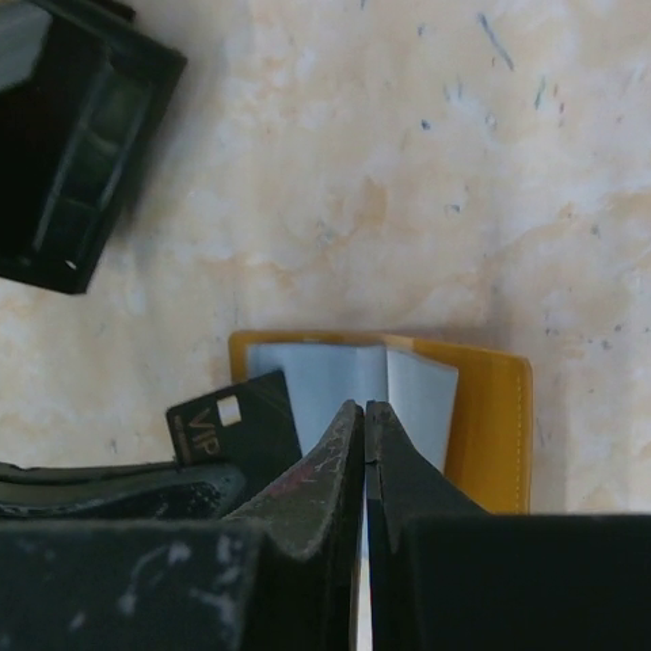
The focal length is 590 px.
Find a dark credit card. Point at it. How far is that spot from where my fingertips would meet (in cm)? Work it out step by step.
Where the fingertips would meet: pixel (368, 410), depth ≈ 14.9 cm
Dark credit card: pixel (233, 426), depth ≈ 24.8 cm
Ahead = object depth − fingertip depth = 24.8 − 14.9 = 9.9 cm
Right of the fingertips ≈ -6.0 cm
Down from the fingertips ≈ 2.1 cm
Straight-line distance = √(ahead² + right² + down²) = √(9.9² + (-6.0)² + 2.1²) = 11.8 cm
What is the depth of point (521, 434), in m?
0.231
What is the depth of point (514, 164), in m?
0.221
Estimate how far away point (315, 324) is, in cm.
26.2
